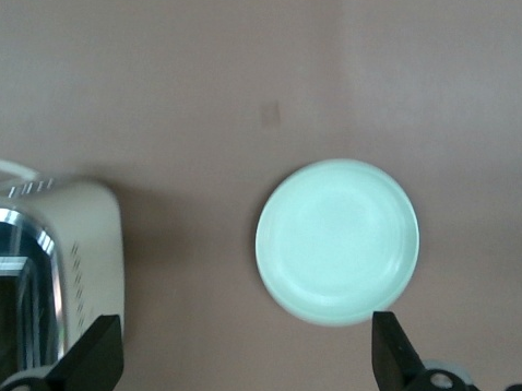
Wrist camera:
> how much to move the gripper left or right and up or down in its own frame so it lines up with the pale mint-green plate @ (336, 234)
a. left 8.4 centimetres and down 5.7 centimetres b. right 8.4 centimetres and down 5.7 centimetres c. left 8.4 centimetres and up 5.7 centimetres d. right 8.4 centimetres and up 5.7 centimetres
b. right 8.4 centimetres and down 5.7 centimetres
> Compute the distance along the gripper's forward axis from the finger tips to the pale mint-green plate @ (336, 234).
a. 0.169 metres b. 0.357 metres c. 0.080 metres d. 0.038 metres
b. 0.357 metres
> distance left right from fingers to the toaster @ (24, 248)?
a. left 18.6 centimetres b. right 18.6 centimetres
a. left 18.6 centimetres
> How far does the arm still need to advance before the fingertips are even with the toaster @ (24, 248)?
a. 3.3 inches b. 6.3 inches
b. 6.3 inches
